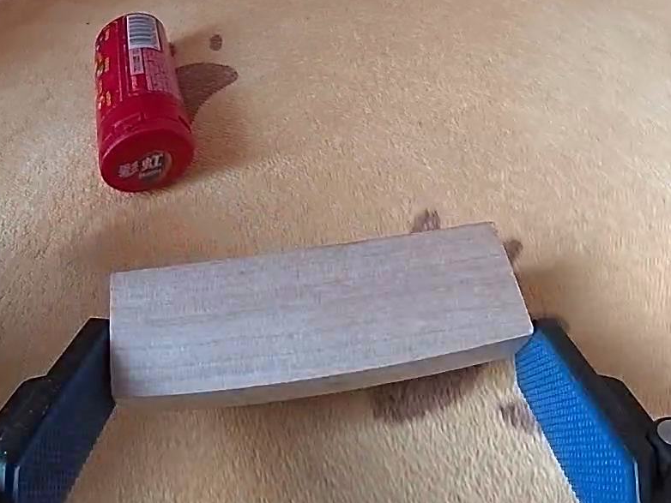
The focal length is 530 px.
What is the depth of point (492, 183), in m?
0.165
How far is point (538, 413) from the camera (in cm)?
9.8
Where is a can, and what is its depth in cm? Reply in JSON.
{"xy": [138, 104], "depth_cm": 17.1}
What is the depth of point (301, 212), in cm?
16.7
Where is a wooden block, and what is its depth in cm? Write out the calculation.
Position in the image: (419, 305)
Endpoints: (307, 249), (326, 393)
Size in pixels = √((326 − 307)² + (393 − 249)²) = 145 px
True size ≈ 3.1 cm
Depth = focal length × true size ÷ size in pixels = 530 × 3.1 ÷ 145 = 11.3 cm
